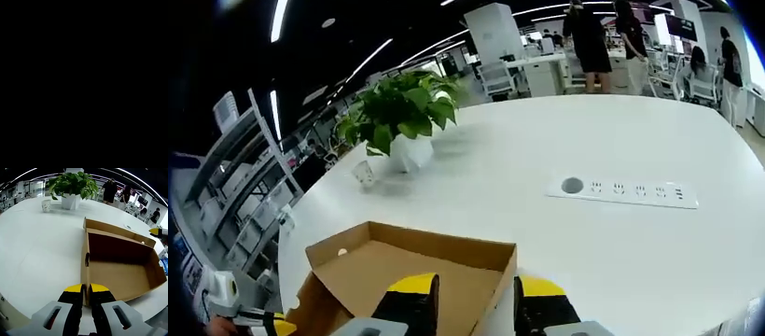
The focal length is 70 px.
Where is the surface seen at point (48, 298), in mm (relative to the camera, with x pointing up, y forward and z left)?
(-113, 140, 89)

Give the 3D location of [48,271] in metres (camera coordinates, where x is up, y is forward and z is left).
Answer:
(-0.053, 0.185, 0.098)

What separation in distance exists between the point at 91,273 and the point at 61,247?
0.137 metres

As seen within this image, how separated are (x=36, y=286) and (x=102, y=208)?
775 millimetres

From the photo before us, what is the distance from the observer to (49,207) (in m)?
0.392

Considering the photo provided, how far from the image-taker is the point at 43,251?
0.221 m

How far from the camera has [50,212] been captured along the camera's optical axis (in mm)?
408

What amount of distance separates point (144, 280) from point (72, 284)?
0.817 feet

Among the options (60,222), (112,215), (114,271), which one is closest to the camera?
(114,271)

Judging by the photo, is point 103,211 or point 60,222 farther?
point 103,211

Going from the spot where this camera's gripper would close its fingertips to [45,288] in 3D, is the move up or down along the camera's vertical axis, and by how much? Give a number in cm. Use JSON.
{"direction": "down", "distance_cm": 4.3}

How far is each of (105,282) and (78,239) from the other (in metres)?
0.182

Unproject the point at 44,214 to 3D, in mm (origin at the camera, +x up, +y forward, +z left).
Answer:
(243, 386, 262)

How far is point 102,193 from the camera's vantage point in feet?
7.044

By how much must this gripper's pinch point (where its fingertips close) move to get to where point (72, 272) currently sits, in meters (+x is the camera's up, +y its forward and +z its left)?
(-0.006, 0.072, 0.034)

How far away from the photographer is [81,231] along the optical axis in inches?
12.39

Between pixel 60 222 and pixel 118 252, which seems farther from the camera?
pixel 60 222

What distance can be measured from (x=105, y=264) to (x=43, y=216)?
1.402 feet

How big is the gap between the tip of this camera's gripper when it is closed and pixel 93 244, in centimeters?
9.9

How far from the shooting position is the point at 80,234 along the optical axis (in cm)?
30.3

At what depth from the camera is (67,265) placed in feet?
0.681

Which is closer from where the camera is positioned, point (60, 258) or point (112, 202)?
point (60, 258)

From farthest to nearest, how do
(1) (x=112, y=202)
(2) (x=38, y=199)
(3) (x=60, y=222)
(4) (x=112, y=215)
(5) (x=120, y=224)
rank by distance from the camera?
(1) (x=112, y=202)
(2) (x=38, y=199)
(4) (x=112, y=215)
(5) (x=120, y=224)
(3) (x=60, y=222)

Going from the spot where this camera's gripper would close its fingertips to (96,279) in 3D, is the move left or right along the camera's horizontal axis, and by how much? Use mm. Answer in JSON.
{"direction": "right", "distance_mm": 28}

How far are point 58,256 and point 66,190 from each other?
0.398 meters

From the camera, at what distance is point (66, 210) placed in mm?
458
